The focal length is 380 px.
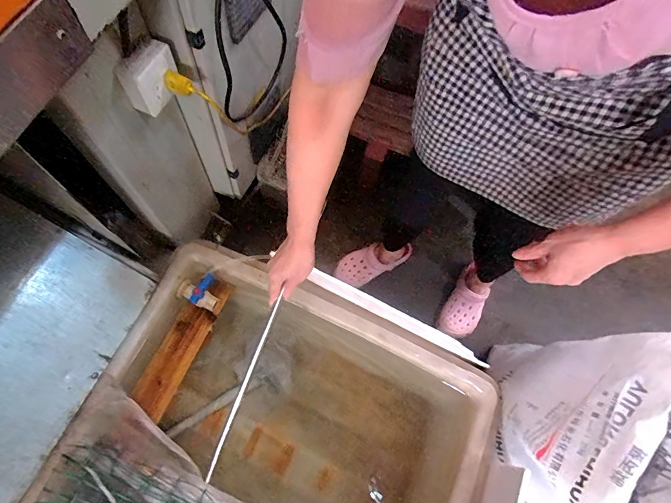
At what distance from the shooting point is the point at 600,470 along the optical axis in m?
0.61

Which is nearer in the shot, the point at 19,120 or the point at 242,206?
the point at 19,120

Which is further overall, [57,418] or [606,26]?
[57,418]

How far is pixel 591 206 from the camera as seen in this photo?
24.27 inches

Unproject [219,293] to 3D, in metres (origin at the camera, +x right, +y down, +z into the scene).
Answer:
(-0.284, 0.101, 0.901)

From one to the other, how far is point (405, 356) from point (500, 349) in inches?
13.07

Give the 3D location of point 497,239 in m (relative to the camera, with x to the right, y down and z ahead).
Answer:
(0.452, -0.033, 1.136)

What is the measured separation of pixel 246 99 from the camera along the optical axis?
814 millimetres

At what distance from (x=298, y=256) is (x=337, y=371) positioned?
57.0cm

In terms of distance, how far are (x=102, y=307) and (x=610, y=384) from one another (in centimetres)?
96.4

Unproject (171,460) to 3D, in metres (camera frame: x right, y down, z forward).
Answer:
(-0.324, 0.413, 0.723)

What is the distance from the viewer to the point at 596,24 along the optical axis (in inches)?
8.09

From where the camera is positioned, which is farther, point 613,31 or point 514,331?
point 514,331

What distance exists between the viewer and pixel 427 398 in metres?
1.00

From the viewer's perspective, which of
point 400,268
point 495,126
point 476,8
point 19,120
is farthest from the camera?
point 400,268

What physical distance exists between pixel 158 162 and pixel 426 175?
0.69 metres

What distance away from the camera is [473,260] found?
3.767ft

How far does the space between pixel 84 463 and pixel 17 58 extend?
2.433 ft

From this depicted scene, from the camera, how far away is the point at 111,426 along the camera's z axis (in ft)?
2.39

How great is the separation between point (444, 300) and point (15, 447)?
3.469 ft

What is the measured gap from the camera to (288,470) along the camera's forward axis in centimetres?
90.5

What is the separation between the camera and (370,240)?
112.9cm

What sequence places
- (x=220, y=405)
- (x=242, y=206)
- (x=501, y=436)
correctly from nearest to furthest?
1. (x=501, y=436)
2. (x=220, y=405)
3. (x=242, y=206)
